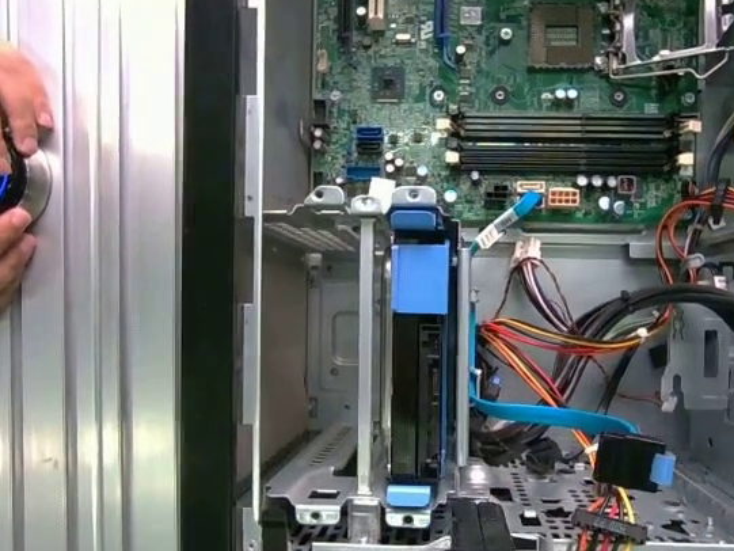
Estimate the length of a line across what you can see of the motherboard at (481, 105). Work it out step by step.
Physical size ≈ 24.6 cm
Endpoints: (314, 105), (698, 105)
Apparent size = 698 − 314 = 384 px
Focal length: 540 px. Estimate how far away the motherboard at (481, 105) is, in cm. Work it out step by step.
Depth = focal length × physical size ÷ apparent size = 540 × 24.6 ÷ 384 = 34.6 cm
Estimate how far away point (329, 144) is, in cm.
34.8
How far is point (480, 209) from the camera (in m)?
0.35
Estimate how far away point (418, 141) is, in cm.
34.5
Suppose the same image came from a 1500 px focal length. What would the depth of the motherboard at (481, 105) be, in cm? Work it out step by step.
Depth = focal length × physical size ÷ apparent size = 1500 × 24.6 ÷ 384 = 96.1 cm
